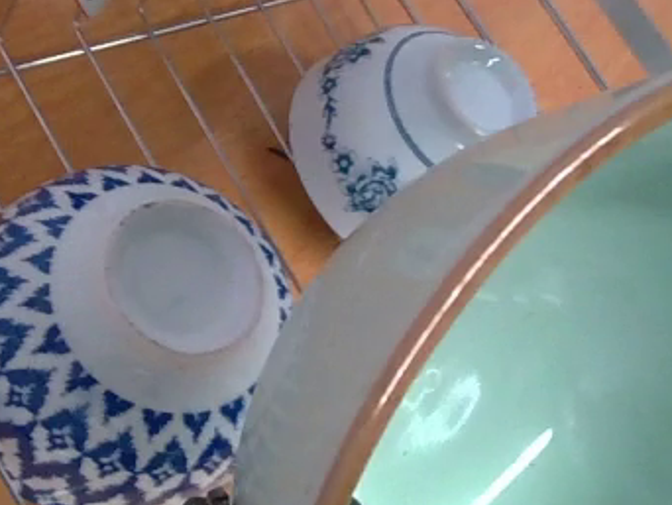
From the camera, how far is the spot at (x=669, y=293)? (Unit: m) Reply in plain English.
From where the picture was taken, the spot at (x=669, y=293) is about 0.135 m away.

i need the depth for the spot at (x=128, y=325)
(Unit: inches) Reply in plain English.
The spot at (x=128, y=325) lies at roughly 7.7 in from the camera.

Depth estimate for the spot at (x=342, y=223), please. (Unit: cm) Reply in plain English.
In this image, the depth of the spot at (x=342, y=223) is roughly 31.1 cm.

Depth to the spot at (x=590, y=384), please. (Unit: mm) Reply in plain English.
The range from the camera to the spot at (x=590, y=384) is 144 mm.

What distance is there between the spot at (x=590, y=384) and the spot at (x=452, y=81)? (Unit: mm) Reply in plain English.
Taking depth into account, the spot at (x=590, y=384) and the spot at (x=452, y=81) are 182 mm apart.

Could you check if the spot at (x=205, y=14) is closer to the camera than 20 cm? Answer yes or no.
No

